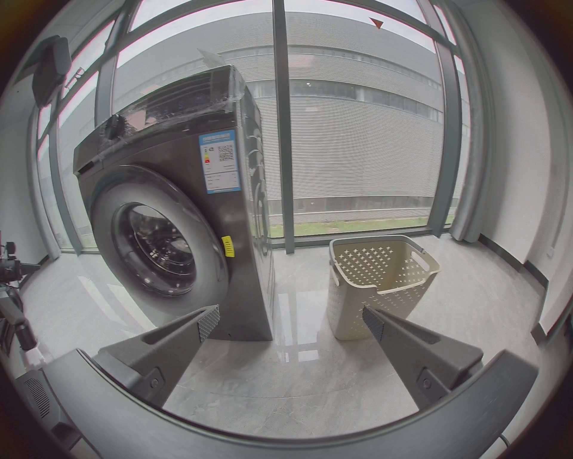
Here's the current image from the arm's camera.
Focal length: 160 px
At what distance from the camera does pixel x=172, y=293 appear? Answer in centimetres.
Estimated at 40.7 cm.

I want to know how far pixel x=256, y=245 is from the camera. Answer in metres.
0.361 m or so.

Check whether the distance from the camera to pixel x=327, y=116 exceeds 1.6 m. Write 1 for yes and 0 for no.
0

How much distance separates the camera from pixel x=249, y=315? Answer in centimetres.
Roughly 44.5 cm.

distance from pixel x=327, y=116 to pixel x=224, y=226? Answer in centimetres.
Somewhere around 92.3 cm.

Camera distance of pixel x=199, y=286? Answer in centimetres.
The camera is 39.0 cm from pixel x=199, y=286.

